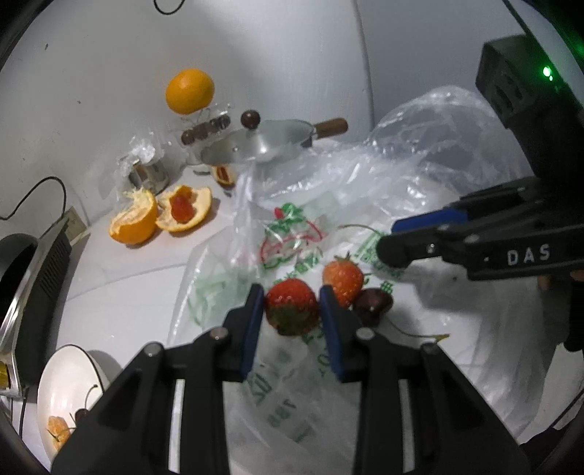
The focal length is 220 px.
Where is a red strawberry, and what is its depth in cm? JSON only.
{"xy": [291, 306], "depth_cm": 11.2}
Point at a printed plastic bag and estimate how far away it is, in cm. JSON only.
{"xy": [292, 249], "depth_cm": 18.1}
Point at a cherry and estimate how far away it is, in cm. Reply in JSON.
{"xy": [373, 305], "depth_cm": 13.7}
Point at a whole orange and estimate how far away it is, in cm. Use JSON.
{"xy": [190, 91], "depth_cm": 29.9}
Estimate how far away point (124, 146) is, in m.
0.394
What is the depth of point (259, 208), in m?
0.175
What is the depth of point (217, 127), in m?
0.368
